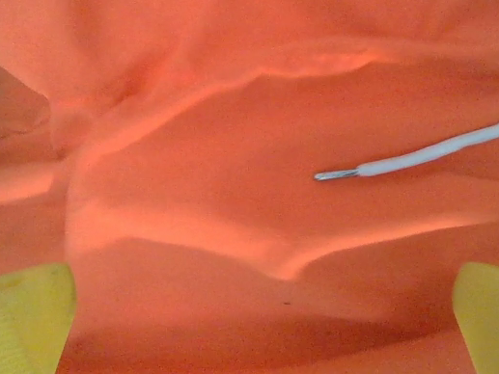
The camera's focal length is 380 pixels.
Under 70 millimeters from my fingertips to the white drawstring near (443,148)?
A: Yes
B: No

B

